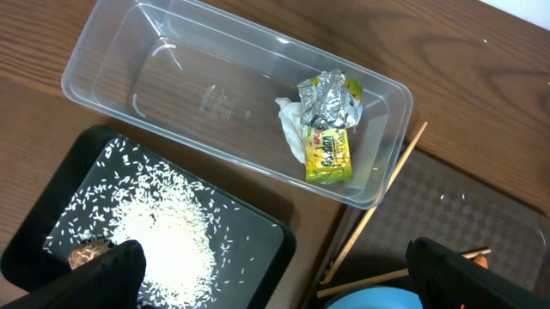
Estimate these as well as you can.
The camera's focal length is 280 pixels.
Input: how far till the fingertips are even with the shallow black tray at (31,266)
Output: approx. 15.4 cm
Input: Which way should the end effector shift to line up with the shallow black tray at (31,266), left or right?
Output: left
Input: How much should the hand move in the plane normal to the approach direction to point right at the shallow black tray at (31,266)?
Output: 27.8 cm left; 17.9 cm down
